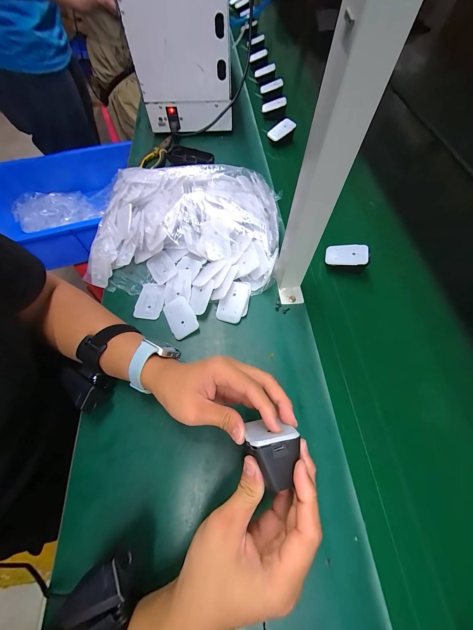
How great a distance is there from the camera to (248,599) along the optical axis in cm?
16.3

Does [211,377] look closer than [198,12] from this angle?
Yes

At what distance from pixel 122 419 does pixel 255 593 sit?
0.804 ft

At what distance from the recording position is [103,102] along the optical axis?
50.30 inches

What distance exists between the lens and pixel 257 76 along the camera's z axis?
808mm

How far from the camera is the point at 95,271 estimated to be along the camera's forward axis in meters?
0.43

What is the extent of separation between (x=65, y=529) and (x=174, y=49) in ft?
2.84

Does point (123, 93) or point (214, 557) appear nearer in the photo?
point (214, 557)

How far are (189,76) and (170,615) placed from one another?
0.87 metres

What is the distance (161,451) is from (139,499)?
2.11 inches

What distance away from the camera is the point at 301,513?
17.6cm

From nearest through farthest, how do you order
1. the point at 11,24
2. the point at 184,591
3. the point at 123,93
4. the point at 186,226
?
the point at 184,591, the point at 186,226, the point at 11,24, the point at 123,93

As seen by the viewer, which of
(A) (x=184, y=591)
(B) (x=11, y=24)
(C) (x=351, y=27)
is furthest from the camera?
(B) (x=11, y=24)

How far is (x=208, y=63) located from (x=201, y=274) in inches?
19.88

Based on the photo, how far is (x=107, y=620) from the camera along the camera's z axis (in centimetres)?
19.4

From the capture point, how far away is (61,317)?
0.33 m

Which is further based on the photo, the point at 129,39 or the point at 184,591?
the point at 129,39

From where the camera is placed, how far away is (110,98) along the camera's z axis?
3.980 feet

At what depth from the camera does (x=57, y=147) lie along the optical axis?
857 millimetres

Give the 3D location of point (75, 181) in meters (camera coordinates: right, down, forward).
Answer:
(-0.589, -0.489, 0.880)

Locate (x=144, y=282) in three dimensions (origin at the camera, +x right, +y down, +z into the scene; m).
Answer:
(-0.166, -0.058, 0.430)

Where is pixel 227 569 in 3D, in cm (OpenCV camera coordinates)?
(-0.7, 18.4, 17.3)

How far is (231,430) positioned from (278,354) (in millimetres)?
154
